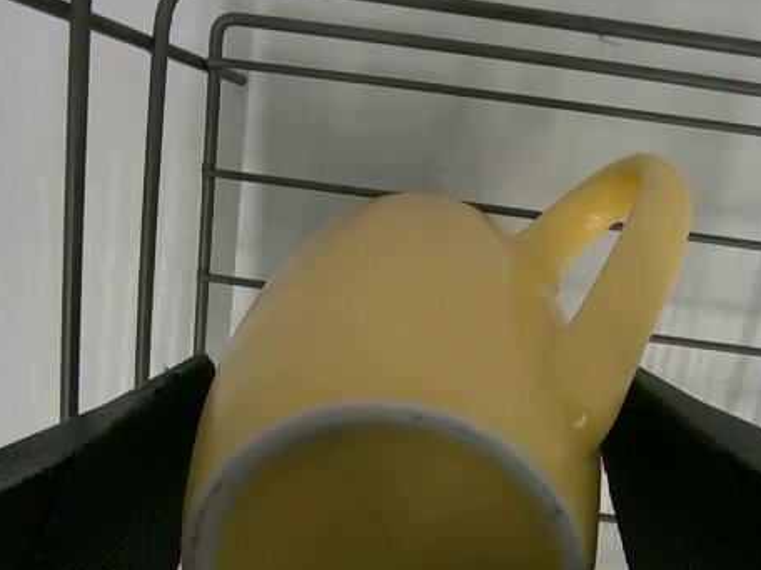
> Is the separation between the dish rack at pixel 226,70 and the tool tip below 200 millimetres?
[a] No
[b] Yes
b
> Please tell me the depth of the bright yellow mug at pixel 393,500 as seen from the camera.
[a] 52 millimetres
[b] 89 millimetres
b
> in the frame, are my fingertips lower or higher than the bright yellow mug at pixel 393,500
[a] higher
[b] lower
a
